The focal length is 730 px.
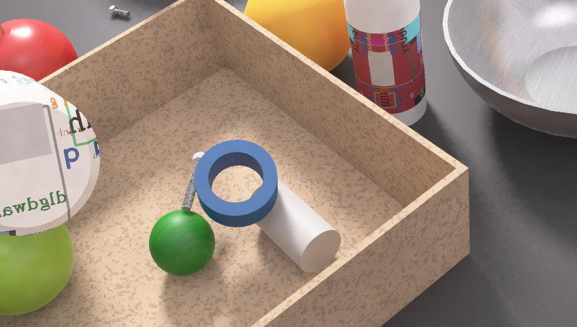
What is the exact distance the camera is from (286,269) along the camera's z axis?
1.444 feet

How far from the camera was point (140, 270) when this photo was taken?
46.1 cm

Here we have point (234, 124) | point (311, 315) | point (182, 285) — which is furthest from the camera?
point (234, 124)

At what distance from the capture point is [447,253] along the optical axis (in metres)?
0.409

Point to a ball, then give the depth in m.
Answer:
(182, 242), 0.424 m

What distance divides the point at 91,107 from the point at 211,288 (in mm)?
172

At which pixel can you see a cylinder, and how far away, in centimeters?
(300, 231), 42.0 centimeters

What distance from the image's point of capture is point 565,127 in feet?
1.376

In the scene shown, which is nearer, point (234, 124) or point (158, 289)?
point (158, 289)

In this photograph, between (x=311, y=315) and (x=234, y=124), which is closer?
(x=311, y=315)

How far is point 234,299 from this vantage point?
17.03 inches

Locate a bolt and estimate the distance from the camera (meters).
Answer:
(118,11), 0.662 meters

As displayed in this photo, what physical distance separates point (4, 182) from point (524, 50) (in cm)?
36.3

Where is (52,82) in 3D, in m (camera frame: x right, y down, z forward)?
(-0.160, -0.055, 0.496)

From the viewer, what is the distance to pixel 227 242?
462mm

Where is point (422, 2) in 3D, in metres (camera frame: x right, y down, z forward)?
(0.109, -0.131, 0.596)

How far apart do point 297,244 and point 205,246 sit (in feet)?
0.181

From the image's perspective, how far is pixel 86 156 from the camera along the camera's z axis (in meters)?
0.373

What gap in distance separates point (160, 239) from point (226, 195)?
75 millimetres

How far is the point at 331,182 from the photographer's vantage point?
0.480 m
